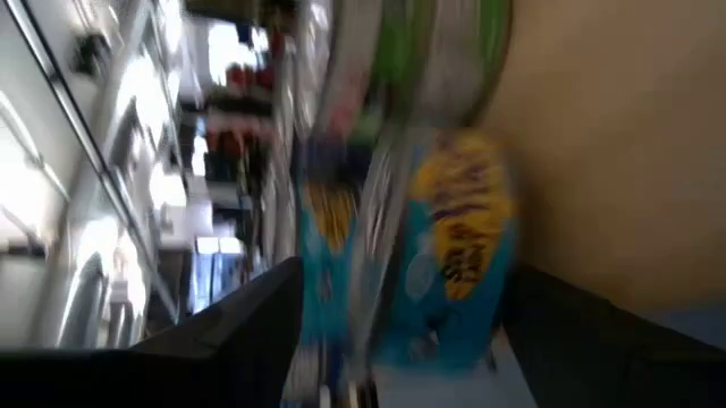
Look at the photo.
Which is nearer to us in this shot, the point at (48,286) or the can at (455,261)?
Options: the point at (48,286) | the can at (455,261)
the can at (455,261)
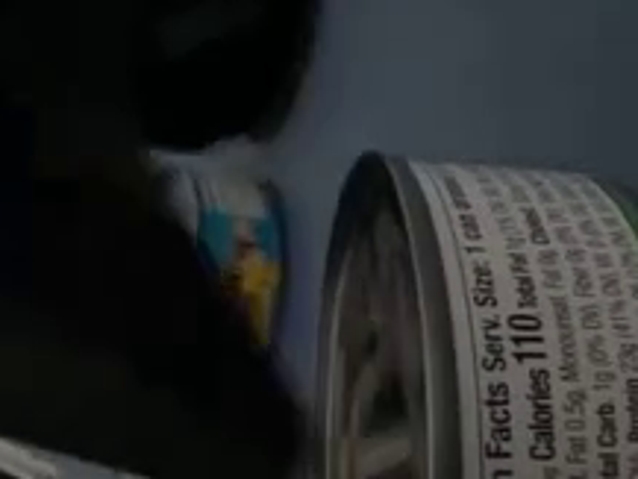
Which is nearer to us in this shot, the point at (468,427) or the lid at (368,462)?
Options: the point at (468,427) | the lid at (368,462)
the point at (468,427)
